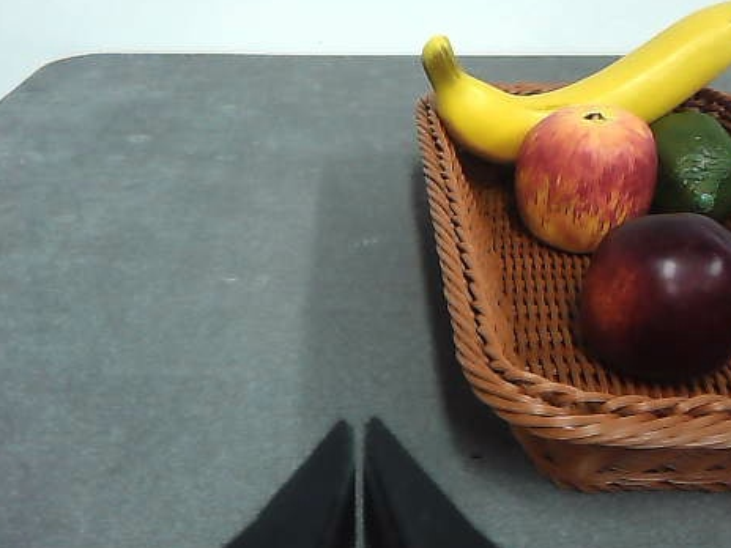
[INFO] the plum at (665,293)/the green fruit at (697,161) closer to camera: plum
[INFO] the banana at (601,79) compared to the wicker basket at (601,418), nearer: wicker basket
[INFO] the red-and-yellow apple at (585,177)/the surface at (210,512) closer to camera: surface at (210,512)
